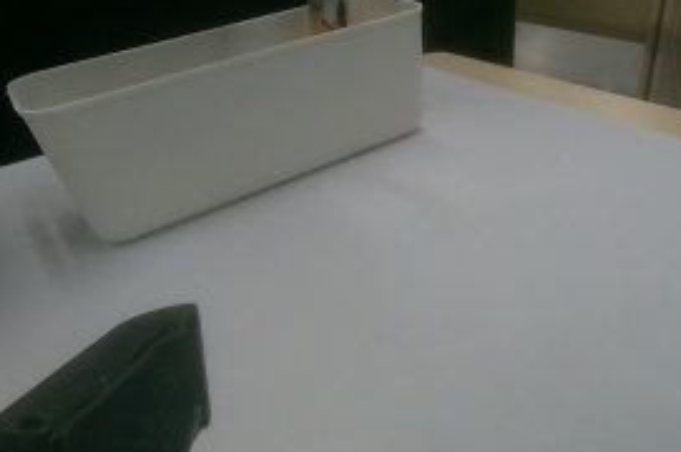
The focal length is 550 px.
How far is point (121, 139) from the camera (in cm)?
32.4
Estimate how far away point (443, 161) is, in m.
0.410
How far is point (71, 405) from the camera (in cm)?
6.2
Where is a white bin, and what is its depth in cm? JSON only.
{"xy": [177, 121], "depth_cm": 33.7}
